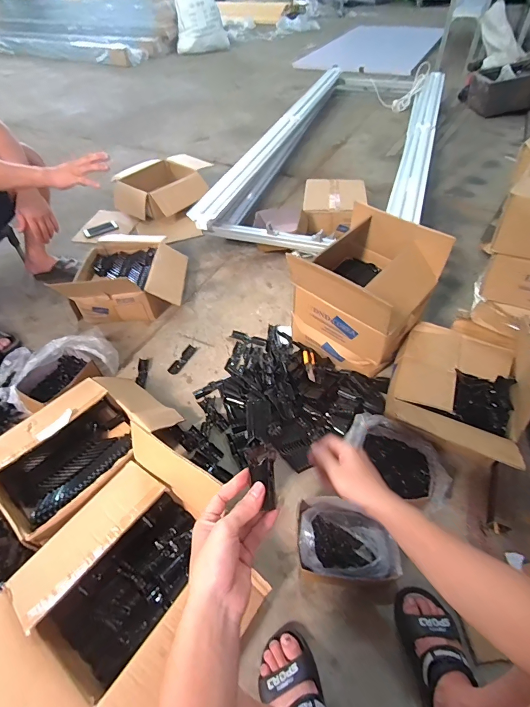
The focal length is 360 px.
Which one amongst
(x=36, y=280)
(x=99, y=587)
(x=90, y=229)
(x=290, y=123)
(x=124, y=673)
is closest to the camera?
(x=124, y=673)

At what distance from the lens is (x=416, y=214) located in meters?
1.327

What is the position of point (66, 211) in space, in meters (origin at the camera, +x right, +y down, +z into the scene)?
(-1.054, -0.752, 1.917)

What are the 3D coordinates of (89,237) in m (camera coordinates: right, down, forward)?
(-0.823, -0.542, 1.691)

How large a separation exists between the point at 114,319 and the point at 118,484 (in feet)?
2.229

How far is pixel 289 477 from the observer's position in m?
0.924

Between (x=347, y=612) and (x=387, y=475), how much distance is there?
0.293m

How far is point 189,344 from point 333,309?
1.736 ft

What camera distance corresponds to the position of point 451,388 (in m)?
0.919

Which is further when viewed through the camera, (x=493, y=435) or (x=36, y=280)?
(x=36, y=280)

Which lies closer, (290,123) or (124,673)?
(124,673)

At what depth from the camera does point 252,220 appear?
5.162 ft

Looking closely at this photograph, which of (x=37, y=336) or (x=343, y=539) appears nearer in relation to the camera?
(x=343, y=539)

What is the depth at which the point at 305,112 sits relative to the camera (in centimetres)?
213.5

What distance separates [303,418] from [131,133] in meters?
2.293

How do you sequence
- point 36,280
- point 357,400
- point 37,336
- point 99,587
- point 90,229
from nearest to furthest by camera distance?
point 99,587 < point 357,400 < point 37,336 < point 36,280 < point 90,229

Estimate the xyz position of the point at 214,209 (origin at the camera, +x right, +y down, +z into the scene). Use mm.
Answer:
(-204, -578, 1451)

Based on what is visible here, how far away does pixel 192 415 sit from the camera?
1053 millimetres

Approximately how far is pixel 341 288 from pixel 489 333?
1.599 feet

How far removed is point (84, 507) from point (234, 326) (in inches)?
28.98

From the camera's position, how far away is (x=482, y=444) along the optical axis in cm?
76.1

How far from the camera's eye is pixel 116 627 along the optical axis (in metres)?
0.712

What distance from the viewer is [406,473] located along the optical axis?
2.845 feet
